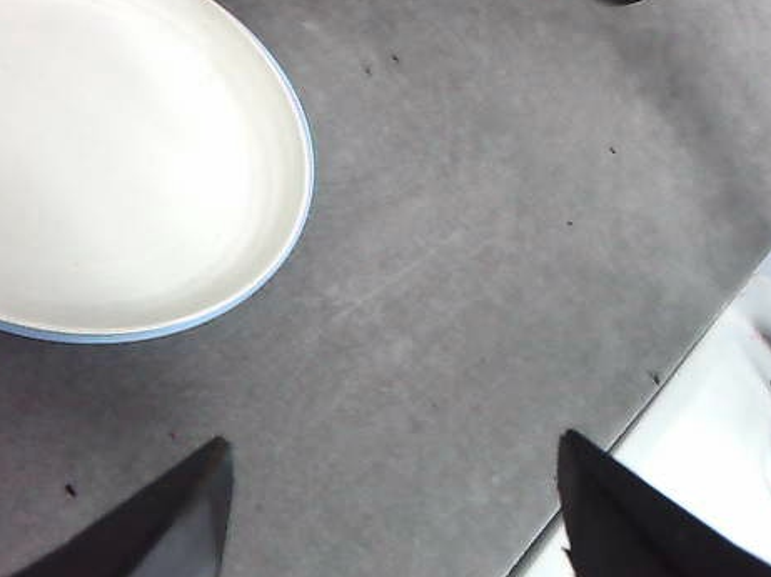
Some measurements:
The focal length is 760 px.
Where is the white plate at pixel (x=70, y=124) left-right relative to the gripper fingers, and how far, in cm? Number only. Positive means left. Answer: +13.6
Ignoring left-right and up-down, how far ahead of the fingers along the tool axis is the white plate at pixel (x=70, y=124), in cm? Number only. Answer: 21.1
